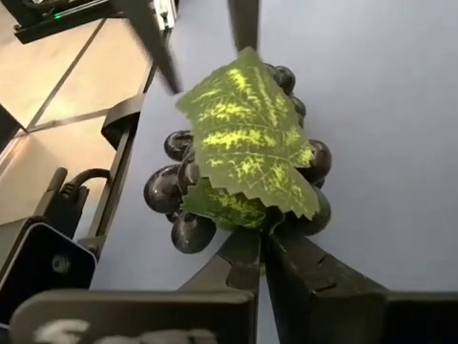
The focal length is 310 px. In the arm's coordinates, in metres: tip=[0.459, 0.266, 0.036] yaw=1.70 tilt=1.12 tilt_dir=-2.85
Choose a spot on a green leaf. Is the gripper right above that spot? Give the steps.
Green leaf: at (251, 134)
Spot straight below the gripper: (259, 225)
Gap right in the picture ~ 0.007 m, after correcting for the viewing angle (in raw pixels, the point is left of the landing spot)
Gap up in the picture ~ 0.003 m
Picture right, in the arm's axes = (cos(yaw), sin(yaw)) = (cos(1.70), sin(1.70)) = (-0.129, 0.992)
Picture up, in the arm's axes = (-sin(yaw), cos(yaw)) = (-0.992, -0.129)
Move = gap right * picture right + gap up * picture up = 0.007 * (-0.129, 0.992) + 0.003 * (-0.992, -0.129) = (-0.004, 0.007) m
Target = tip + move = (0.459, 0.266) + (-0.004, 0.007) = (0.455, 0.273) m
Distance to move = sqrt((-0.004)**2 + 0.007**2) = 0.008 m
Lined up (within 0.02 m)? 0.008 < 0.02, so yes
